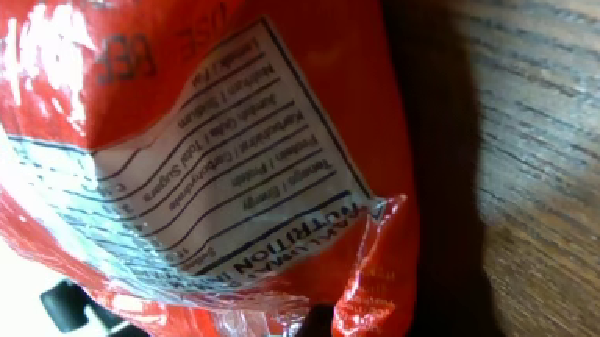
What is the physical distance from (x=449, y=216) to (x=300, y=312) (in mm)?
32

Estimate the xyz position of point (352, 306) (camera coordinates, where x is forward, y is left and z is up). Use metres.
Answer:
(0.074, -0.008, -0.020)

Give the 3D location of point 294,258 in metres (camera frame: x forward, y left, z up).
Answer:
(0.074, 0.000, -0.013)

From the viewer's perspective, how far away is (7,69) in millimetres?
70

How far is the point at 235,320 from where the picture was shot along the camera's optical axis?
10.0 centimetres

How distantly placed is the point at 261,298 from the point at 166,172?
0.029 meters

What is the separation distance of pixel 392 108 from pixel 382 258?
0.071 ft

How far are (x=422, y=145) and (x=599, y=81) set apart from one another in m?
0.028

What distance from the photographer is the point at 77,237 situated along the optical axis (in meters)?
0.088

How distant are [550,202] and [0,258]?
301.7 centimetres

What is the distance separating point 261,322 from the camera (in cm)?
9.4

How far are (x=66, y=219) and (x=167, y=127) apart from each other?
1.27 inches

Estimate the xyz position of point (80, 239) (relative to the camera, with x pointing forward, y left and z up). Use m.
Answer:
(0.089, 0.035, -0.011)

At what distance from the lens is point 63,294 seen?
8.720 feet

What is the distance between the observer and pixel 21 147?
0.250 feet

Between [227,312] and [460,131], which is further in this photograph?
[227,312]

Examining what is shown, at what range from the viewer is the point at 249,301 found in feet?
0.275

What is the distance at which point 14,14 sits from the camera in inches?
2.69

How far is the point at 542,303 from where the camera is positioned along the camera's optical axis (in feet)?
0.197

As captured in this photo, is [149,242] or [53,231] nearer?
[149,242]
